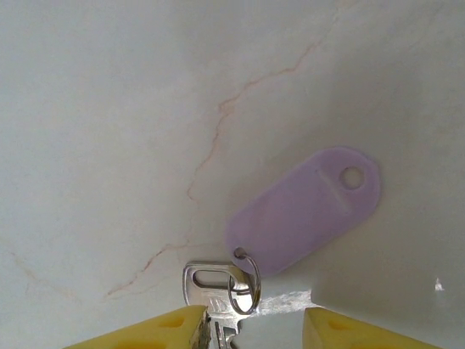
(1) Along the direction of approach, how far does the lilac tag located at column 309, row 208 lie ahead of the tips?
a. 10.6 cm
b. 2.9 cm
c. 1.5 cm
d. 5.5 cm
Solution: c
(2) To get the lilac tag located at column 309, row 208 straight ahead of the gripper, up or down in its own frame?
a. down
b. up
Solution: b
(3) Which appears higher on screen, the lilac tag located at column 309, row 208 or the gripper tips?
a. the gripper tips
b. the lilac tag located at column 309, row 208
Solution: b
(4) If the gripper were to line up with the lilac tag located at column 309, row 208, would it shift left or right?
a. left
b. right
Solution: b
